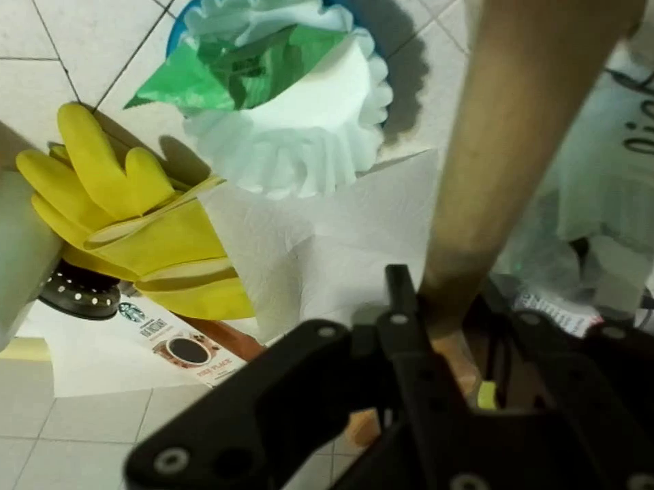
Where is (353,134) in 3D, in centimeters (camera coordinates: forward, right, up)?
(28.6, 1.5, 6.3)

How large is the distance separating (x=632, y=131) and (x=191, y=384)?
54.2 centimetres

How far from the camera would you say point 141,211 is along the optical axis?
0.35 metres

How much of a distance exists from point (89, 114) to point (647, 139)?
322 millimetres

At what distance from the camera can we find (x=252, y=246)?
38.4 cm

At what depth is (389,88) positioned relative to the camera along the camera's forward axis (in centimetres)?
25.1

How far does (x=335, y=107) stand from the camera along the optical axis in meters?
0.31

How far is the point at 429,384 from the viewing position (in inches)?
3.69

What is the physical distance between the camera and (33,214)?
371 millimetres

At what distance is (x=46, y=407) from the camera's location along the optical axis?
586mm

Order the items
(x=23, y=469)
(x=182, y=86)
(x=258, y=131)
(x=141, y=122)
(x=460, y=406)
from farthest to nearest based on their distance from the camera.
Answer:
(x=23, y=469) > (x=141, y=122) > (x=258, y=131) > (x=182, y=86) > (x=460, y=406)

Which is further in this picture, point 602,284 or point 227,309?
point 227,309

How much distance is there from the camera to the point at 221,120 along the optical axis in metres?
0.30

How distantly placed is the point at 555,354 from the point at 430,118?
9.72 inches

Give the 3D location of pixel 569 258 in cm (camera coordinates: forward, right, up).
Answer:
(15.7, 7.7, -0.4)

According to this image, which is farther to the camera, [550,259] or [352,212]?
[352,212]

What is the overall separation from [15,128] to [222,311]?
212 mm

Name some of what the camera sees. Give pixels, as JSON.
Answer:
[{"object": "spoon", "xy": [503, 150]}]
